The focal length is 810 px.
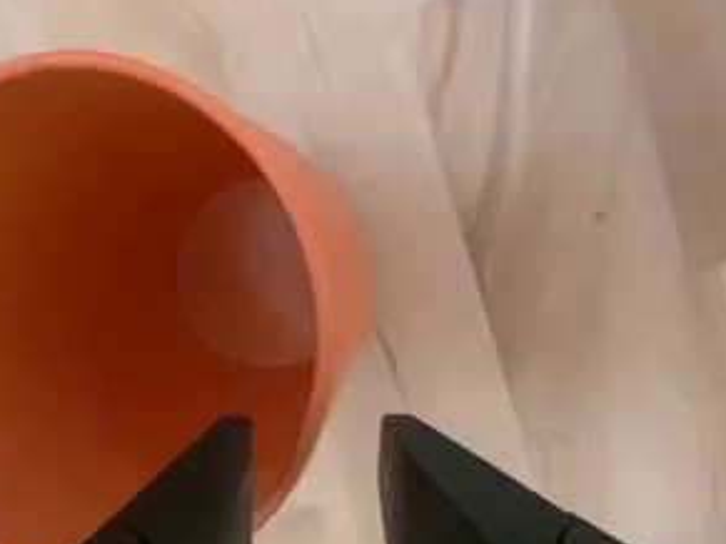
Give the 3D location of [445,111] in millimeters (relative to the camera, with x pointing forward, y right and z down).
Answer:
(200, 19, -38)

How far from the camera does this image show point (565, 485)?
0.665 feet

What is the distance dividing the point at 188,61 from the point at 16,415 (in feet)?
0.358

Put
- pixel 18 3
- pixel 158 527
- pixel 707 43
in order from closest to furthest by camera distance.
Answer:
1. pixel 158 527
2. pixel 707 43
3. pixel 18 3

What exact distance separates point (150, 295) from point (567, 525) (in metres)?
0.137

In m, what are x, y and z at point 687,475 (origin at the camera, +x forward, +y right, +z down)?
(0.198, 0.075, 0.048)

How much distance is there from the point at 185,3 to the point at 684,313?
143 millimetres

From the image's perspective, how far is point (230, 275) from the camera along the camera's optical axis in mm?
205

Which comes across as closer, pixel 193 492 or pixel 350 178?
pixel 193 492

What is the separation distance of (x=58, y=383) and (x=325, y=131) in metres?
0.092

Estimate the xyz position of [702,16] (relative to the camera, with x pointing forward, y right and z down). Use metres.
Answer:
(0.190, 0.073, -0.055)

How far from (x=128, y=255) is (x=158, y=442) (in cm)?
4.5

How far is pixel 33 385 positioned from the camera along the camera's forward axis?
146 mm

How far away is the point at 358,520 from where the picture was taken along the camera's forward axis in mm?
213

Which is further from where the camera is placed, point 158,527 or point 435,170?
point 435,170

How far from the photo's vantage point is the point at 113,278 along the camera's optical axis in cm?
17.7

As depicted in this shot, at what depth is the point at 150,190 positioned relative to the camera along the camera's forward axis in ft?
0.581

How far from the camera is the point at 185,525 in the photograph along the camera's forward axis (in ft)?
0.231

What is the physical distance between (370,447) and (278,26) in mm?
110

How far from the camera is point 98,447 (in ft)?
0.493

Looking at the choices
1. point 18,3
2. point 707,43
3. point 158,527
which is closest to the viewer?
point 158,527

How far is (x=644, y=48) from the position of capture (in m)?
0.192

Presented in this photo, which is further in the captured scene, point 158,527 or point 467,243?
point 467,243
